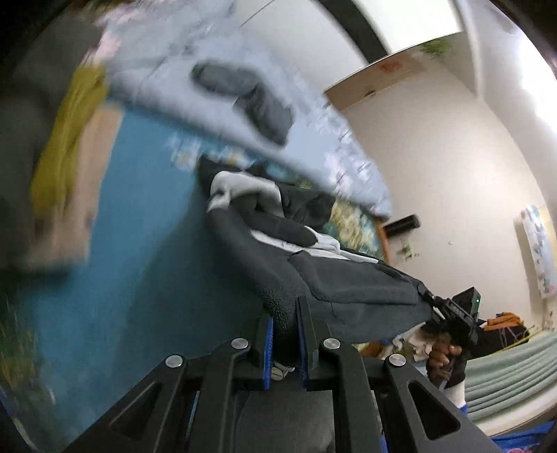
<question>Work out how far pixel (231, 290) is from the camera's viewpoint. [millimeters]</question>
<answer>The depth is 371 mm.</answer>
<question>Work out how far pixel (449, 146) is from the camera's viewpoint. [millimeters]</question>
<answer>The depth is 1605 mm.</answer>
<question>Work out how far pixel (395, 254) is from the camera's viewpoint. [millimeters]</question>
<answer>The depth is 2045 mm.</answer>
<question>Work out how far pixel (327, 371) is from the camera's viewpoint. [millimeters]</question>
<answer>The depth is 67 mm.</answer>
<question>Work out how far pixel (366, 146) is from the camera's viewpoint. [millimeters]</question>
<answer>The depth is 2254 mm.</answer>
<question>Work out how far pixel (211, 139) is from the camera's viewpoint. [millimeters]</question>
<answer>The depth is 454 mm.</answer>
